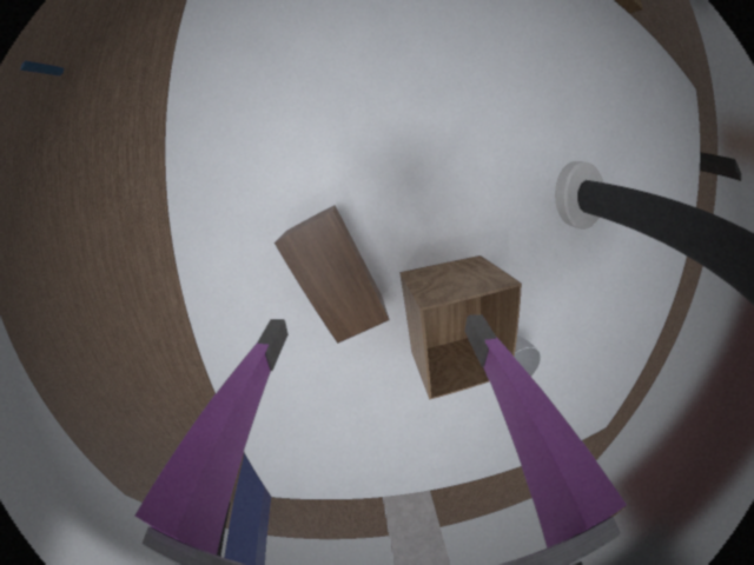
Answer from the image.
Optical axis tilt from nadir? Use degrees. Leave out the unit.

23

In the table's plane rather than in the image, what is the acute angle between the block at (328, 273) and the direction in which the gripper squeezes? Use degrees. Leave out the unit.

66

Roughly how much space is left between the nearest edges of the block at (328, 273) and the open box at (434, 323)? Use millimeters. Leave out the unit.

23

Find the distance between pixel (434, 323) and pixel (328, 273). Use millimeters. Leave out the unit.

155

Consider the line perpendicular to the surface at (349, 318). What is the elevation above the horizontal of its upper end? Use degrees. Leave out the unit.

90

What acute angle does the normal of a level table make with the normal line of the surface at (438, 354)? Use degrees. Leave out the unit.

90

